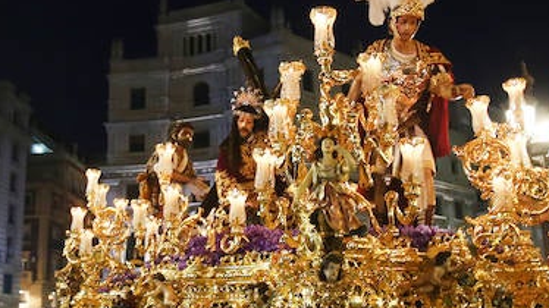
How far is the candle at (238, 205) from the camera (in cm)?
522.7
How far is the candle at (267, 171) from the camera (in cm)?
522.7
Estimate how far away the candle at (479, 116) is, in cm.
527.7
